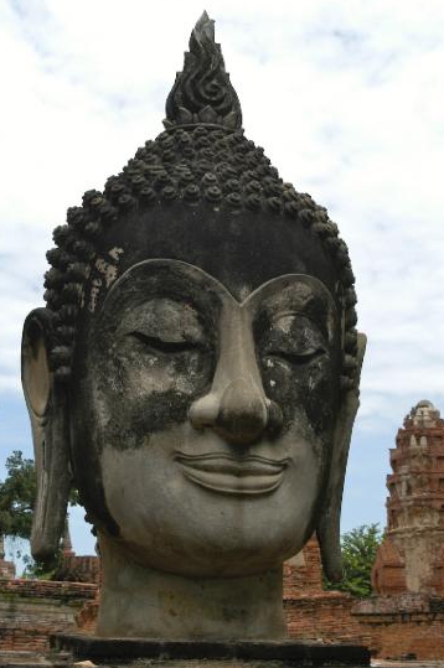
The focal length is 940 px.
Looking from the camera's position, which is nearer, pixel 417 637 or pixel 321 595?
pixel 321 595

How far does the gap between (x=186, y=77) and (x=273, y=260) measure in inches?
44.3

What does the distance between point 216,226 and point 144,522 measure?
120cm

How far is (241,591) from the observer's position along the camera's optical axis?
3.78 metres

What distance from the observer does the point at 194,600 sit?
12.2 feet

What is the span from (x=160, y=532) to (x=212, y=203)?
132 centimetres

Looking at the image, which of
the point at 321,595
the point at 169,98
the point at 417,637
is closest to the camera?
the point at 169,98

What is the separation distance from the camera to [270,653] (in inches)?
140

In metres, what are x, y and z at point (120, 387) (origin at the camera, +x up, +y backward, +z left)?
(-0.21, -3.62, 0.39)

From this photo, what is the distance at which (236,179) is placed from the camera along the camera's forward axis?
3.93 meters

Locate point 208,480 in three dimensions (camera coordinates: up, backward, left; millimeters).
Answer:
(-544, -3496, 49)

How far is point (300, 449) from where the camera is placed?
371cm

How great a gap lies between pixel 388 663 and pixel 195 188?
2.58 meters

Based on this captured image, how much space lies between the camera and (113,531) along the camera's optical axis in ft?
12.1

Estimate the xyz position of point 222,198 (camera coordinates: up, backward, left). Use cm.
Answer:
(55, -383, 0)

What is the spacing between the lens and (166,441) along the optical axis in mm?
3537

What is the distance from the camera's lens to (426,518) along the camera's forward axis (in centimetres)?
3487

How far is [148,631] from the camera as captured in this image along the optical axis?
145 inches

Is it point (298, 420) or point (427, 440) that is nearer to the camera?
point (298, 420)

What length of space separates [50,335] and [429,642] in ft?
45.3

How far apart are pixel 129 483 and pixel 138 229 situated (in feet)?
3.35

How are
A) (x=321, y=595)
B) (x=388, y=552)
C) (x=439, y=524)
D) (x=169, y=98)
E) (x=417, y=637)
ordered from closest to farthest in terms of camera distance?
(x=169, y=98) < (x=321, y=595) < (x=417, y=637) < (x=388, y=552) < (x=439, y=524)

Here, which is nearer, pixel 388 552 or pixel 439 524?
pixel 388 552
